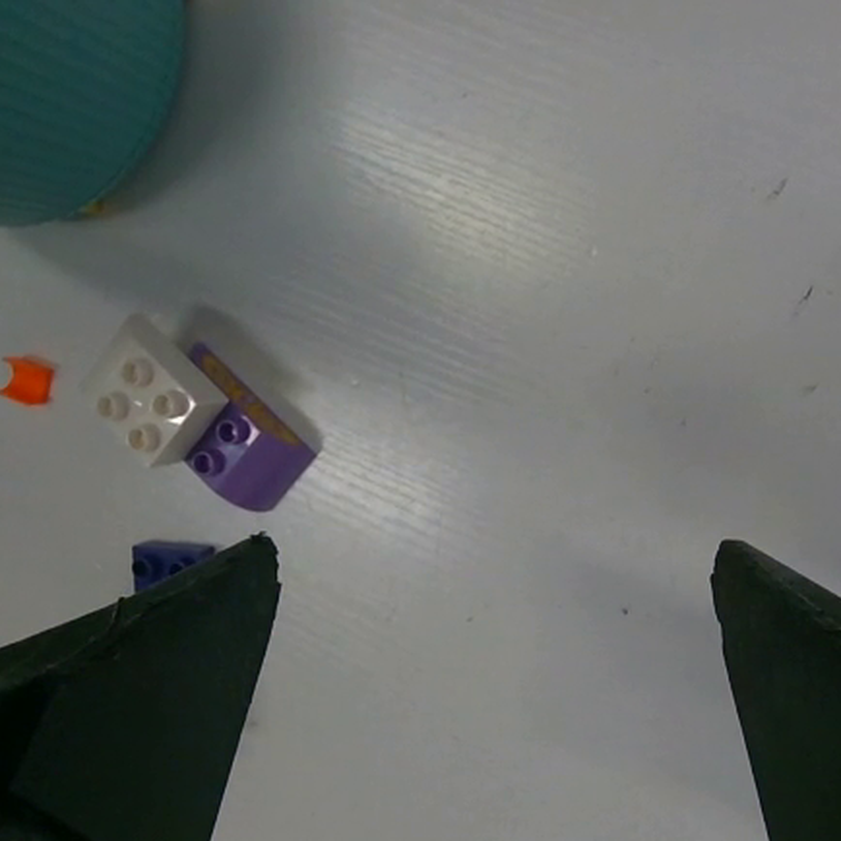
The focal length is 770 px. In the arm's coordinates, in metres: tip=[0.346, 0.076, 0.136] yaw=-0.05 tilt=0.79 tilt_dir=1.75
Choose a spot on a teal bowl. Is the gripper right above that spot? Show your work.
Teal bowl: pixel (24, 105)
Where the gripper would land: (585, 473)
Offset right in the image ≈ -0.151 m
Offset up in the image ≈ 0.112 m
Image right, in the arm's axes = (cos(yaw), sin(yaw)) = (cos(-0.05), sin(-0.05)) = (0.999, -0.050)
Image up, in the arm's axes = (-sin(yaw), cos(yaw)) = (0.050, 0.999)
Move = offset right × image right + offset up × image up = -0.151 × (0.999, -0.050) + 0.112 × (0.050, 0.999) = (-0.145, 0.119) m
Target = tip + move = (0.346, 0.076) + (-0.145, 0.119) = (0.201, 0.195) m
Distance to move = √((-0.145)² + 0.119²) = 0.188 m
Lined up (within 0.02 m)? 0.188 ≥ 0.02, so no
